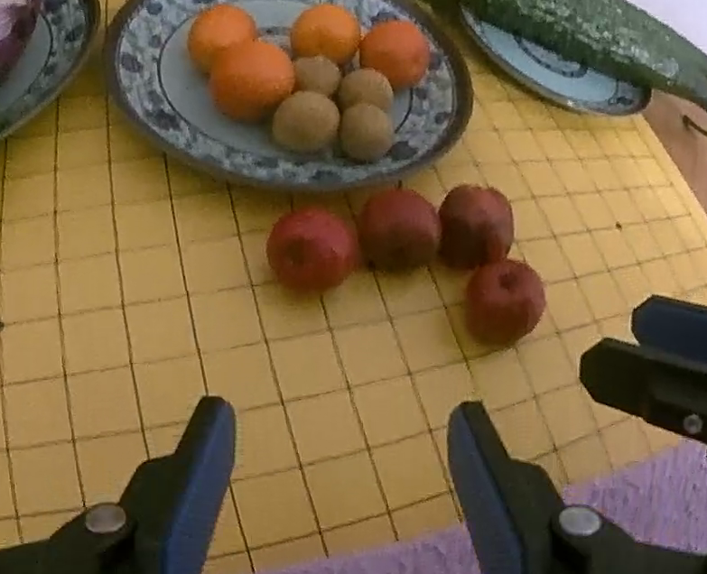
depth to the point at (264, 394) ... 7.1 inches.
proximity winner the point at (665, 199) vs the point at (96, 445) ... The point at (96, 445).
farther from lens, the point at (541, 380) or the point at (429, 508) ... The point at (541, 380).
